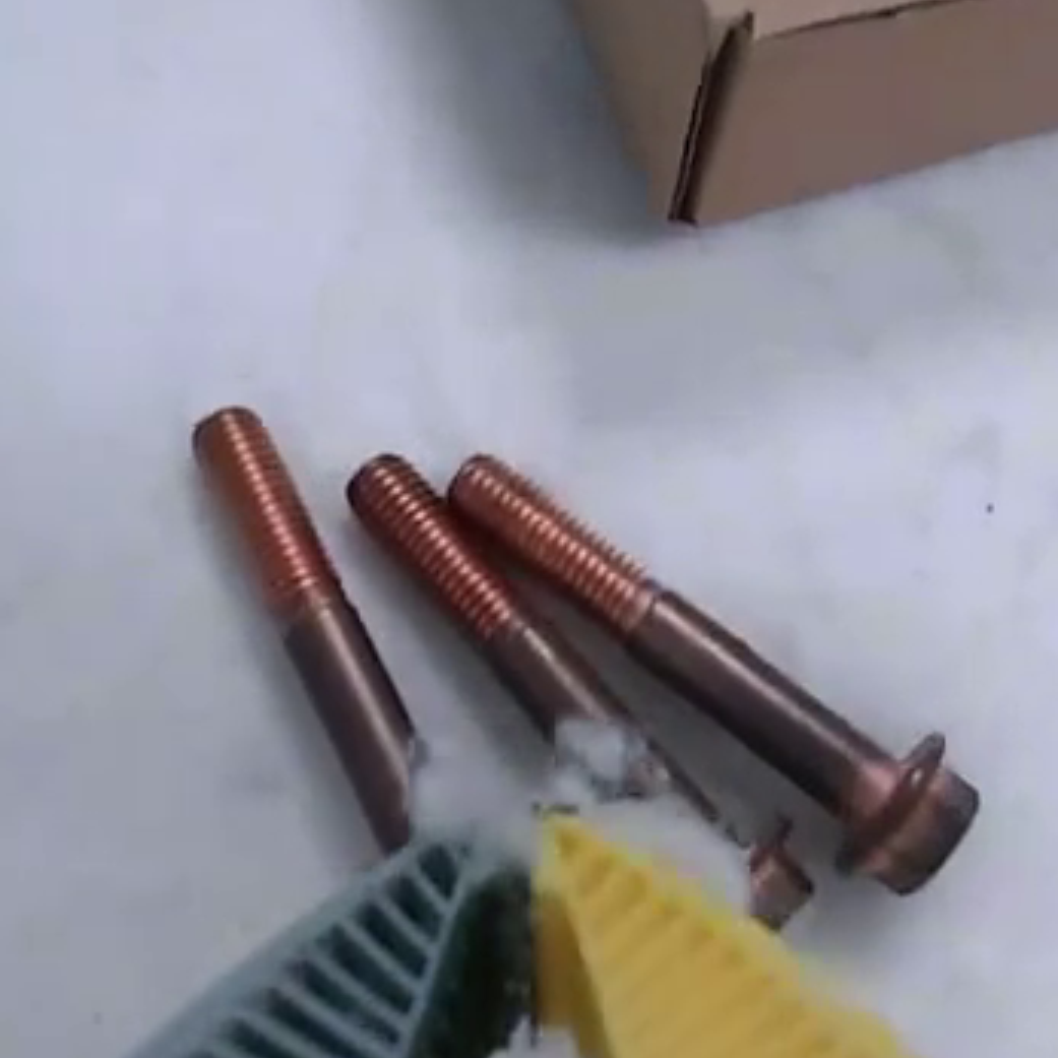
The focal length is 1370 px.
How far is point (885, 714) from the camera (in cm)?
17.7
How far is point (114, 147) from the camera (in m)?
0.192
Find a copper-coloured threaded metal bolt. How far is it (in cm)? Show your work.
Position in the image: (330, 647)
Opposite edges: (220, 413), (410, 816)
Span in pixels = sqrt((410 - 220)^2 + (816 - 413)^2) = 446 px
Actual span: about 5.6 cm
Distance from the camera = focal length * actual span / span in pixels = 1370 * 5.6 / 446 = 17.2 cm
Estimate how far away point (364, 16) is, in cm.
20.1
